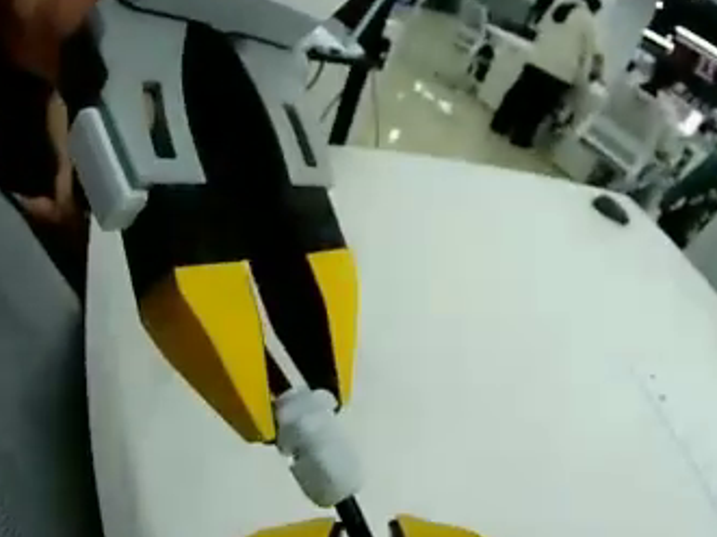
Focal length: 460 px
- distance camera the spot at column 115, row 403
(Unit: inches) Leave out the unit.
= 10.6
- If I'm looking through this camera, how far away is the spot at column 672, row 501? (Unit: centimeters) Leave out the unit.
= 34.9
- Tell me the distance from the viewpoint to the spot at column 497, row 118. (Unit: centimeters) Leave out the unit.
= 358.5
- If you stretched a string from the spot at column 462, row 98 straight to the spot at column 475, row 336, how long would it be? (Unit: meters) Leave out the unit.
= 4.158
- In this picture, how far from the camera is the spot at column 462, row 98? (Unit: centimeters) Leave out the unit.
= 412.8
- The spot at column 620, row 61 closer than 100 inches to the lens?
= no
